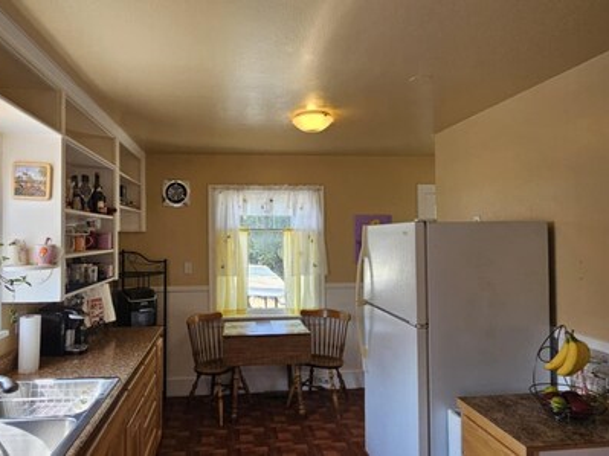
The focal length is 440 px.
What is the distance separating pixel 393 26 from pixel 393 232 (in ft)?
3.49

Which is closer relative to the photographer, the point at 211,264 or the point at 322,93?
the point at 322,93

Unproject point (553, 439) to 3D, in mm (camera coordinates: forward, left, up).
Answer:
(1546, -826, -710)

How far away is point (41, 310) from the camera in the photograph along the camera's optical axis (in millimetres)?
2284

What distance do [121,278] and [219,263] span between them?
2.85ft

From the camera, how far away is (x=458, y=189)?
3.04 metres

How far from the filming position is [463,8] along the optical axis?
1.49 m

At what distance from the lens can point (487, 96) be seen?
2467mm

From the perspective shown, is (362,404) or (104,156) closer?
(104,156)

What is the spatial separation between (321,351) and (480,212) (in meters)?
1.94

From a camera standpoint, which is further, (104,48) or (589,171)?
(589,171)

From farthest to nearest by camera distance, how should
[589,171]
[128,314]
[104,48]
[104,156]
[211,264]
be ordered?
[211,264]
[128,314]
[104,156]
[589,171]
[104,48]

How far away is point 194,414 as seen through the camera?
3541 mm

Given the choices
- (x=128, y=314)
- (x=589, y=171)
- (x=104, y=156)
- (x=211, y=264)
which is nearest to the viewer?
(x=589, y=171)

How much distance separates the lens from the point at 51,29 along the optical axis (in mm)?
1520

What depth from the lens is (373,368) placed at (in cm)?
267

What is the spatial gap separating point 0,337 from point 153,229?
2.09m

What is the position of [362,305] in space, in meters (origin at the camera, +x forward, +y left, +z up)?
(2.72, -0.35, -0.47)

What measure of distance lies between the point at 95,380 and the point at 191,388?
221 cm

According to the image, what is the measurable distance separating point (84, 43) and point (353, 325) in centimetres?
333

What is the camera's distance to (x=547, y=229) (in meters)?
2.25

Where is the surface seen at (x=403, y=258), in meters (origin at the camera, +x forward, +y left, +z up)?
(2.21, -0.48, -0.15)

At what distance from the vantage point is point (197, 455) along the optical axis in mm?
2876
